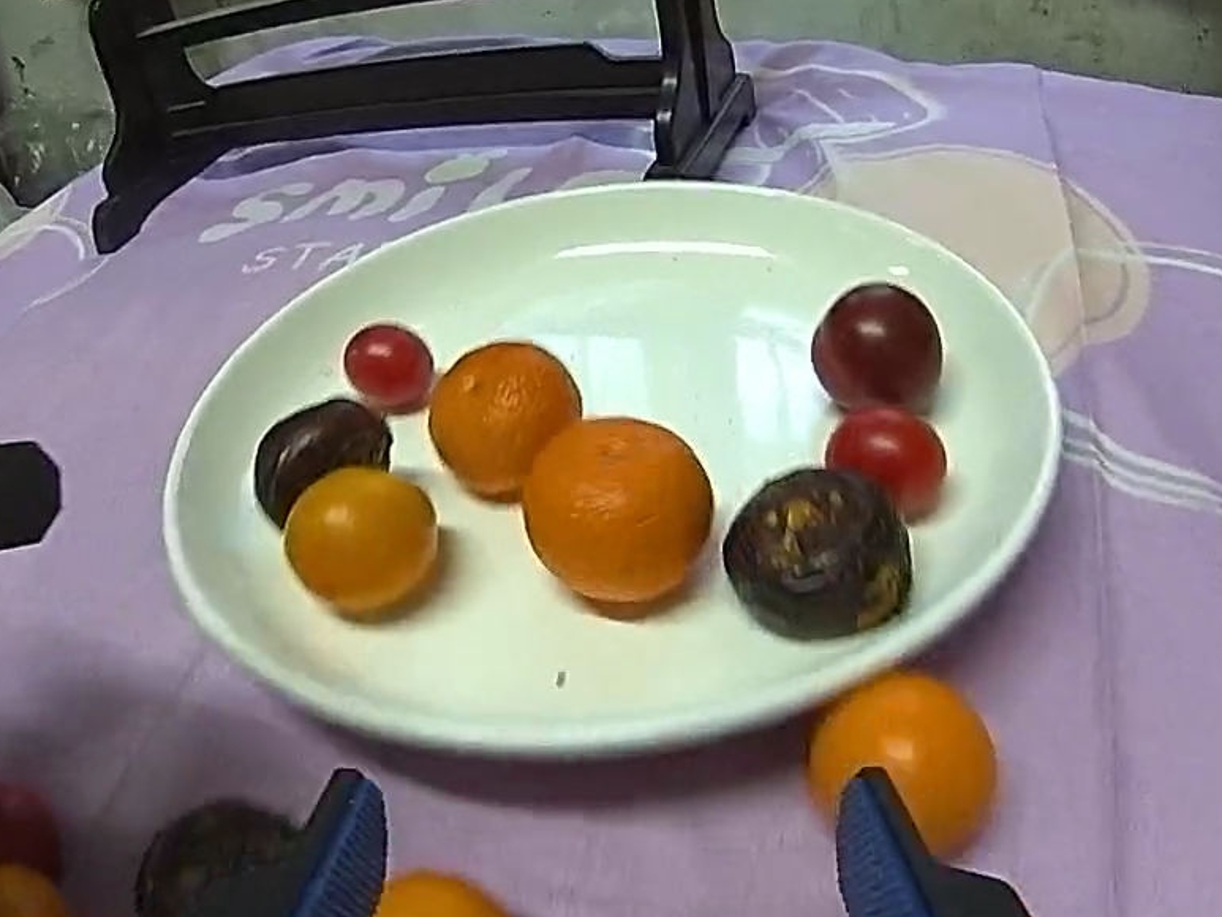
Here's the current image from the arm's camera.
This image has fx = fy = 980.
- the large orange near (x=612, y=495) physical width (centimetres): 4
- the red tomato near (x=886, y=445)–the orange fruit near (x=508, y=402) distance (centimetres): 10
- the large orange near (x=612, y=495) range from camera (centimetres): 22
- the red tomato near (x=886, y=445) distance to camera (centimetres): 24
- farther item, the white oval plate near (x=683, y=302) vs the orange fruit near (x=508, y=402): white oval plate
